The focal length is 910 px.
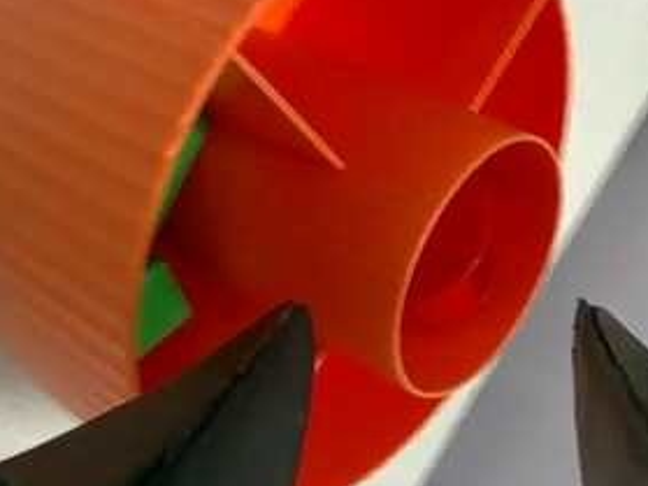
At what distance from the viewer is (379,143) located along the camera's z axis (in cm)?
18.6

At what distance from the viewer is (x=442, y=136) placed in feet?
0.604

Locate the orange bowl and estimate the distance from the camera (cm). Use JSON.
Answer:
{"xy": [38, 138], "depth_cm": 17.3}

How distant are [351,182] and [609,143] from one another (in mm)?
384

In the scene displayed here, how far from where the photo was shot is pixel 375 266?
178mm

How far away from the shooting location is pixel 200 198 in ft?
0.689

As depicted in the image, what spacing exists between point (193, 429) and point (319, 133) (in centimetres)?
10.7

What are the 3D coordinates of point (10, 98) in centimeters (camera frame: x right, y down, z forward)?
(-5.7, -2.7, 17.9)

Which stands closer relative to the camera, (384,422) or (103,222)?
(103,222)

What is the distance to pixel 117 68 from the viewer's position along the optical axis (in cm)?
16.3

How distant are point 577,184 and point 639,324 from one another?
105 millimetres

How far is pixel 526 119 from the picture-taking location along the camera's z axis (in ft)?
0.859

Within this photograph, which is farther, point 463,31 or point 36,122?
point 463,31

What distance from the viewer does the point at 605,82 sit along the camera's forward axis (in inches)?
19.25

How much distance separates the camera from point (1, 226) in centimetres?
18.4

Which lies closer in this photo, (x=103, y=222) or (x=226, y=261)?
(x=103, y=222)

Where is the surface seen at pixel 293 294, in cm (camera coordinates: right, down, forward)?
(-0.6, 1.1, 19.6)

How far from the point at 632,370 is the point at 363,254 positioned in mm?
79
